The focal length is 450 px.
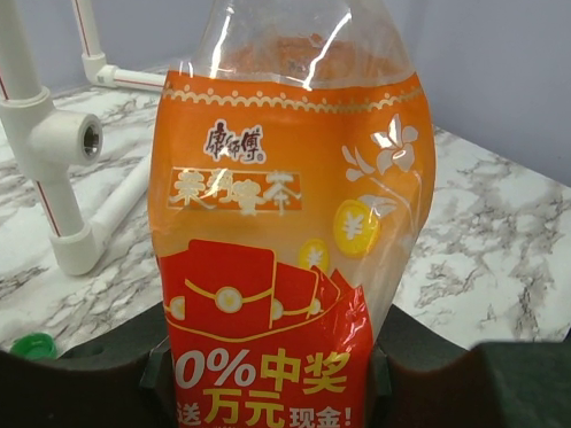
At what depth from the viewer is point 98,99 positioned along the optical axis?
2.232ft

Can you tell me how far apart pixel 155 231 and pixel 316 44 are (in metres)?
0.045

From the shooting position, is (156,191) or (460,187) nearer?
(156,191)

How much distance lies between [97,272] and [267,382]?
38.5 centimetres

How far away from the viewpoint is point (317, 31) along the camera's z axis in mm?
86

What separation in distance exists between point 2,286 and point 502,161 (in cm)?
61.8

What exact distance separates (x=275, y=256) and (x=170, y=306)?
20 mm

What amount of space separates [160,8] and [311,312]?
0.796 metres

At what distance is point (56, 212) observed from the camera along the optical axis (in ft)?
1.183

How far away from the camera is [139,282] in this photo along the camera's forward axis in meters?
0.415

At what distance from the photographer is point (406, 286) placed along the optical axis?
432 millimetres

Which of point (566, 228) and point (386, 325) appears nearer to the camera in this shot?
point (386, 325)

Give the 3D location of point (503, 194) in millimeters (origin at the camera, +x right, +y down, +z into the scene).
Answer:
(280, -25, 564)

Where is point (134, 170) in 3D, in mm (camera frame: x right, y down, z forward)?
(-165, -48, 501)

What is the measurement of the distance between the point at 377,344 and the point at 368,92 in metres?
0.047

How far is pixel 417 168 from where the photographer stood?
86mm

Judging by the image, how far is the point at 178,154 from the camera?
7.3 cm

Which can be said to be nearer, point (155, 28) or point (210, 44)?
point (210, 44)

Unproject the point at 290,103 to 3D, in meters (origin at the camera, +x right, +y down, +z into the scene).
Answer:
(0.001, -0.019, 0.077)

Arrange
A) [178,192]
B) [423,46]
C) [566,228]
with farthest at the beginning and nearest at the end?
[423,46] > [566,228] > [178,192]

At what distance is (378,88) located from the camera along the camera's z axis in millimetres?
87

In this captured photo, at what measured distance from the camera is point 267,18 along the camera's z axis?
8.6 cm

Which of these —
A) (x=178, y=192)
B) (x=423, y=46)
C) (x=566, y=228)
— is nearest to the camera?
(x=178, y=192)
